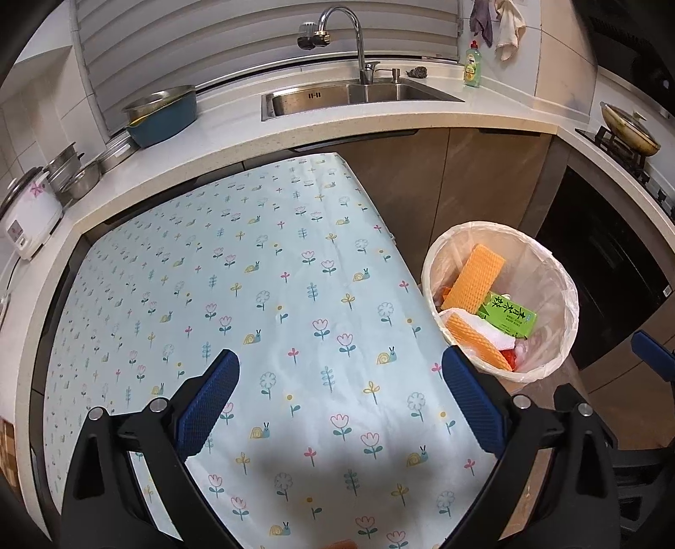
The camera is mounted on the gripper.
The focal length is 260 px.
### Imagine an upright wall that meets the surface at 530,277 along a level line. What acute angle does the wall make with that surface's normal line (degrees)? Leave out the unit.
83

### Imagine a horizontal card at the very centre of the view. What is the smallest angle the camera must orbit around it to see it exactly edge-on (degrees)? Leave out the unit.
51

